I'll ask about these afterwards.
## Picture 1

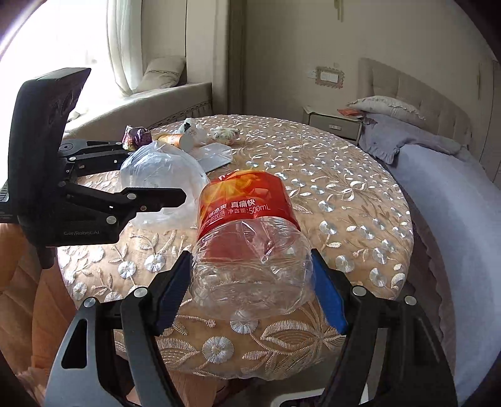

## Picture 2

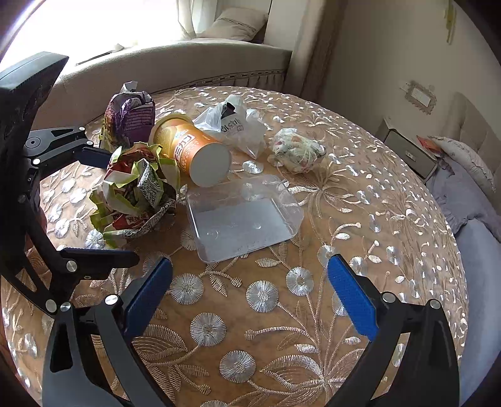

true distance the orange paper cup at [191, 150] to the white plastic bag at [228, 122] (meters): 0.091
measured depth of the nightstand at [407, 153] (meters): 0.932
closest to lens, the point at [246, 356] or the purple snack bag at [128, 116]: point at [246, 356]
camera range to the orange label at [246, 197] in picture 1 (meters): 0.122
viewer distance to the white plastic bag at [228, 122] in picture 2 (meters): 0.203
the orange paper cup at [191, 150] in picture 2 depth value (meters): 0.132
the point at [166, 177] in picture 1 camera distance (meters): 0.150
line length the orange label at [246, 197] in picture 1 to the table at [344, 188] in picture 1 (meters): 0.250
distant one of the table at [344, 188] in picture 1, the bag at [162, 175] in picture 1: table
